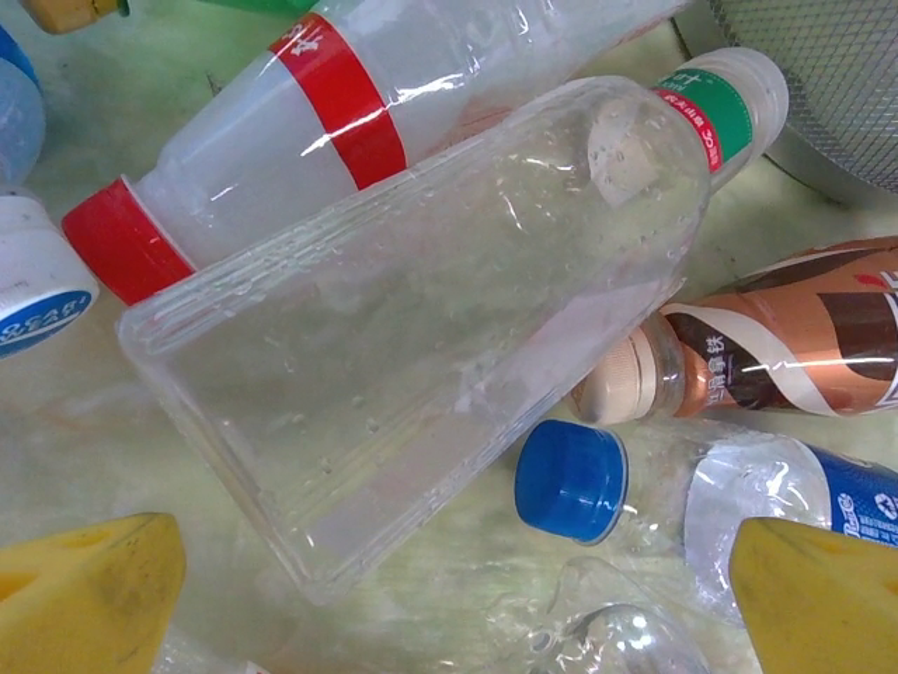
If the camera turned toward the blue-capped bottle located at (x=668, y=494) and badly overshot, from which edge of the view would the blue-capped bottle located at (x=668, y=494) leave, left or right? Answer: left
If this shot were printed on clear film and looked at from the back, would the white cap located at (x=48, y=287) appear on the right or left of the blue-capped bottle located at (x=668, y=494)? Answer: right
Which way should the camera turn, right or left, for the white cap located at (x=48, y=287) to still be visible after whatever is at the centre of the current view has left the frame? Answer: left
